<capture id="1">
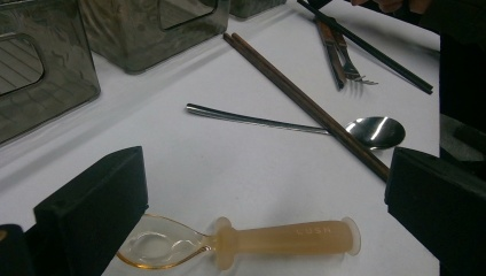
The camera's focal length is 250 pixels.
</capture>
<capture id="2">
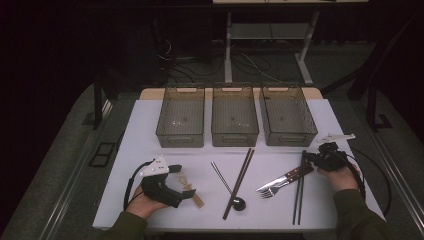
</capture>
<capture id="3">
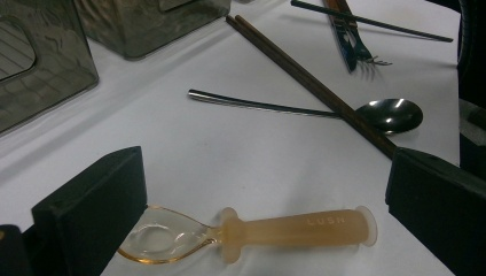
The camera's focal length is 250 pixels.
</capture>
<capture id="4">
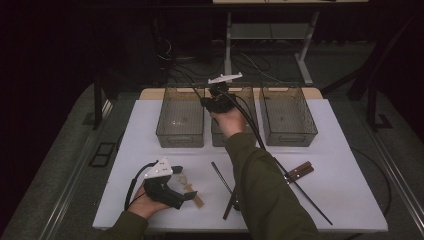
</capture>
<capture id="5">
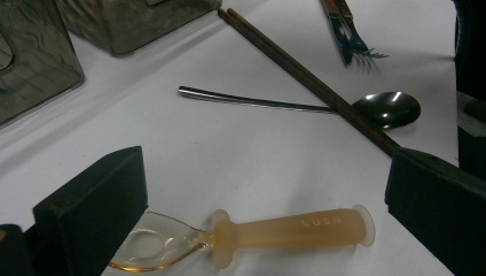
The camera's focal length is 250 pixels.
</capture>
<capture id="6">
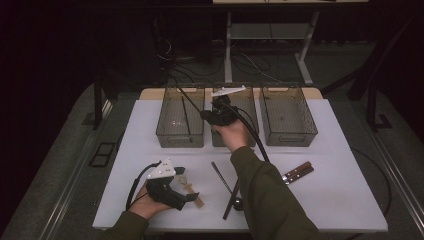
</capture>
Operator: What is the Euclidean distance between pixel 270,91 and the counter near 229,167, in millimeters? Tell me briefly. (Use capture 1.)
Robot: The actual distance between pixel 270,91 and the counter near 229,167 is close to 104 millimetres.
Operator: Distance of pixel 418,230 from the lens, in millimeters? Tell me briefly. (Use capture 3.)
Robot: From where the picture was taken, pixel 418,230 is about 74 millimetres away.
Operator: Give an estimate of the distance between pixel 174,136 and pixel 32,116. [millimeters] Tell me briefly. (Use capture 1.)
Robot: distance from pixel 174,136 to pixel 32,116 is roughly 90 millimetres
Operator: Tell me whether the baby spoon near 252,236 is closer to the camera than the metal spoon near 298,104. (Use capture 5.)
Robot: yes
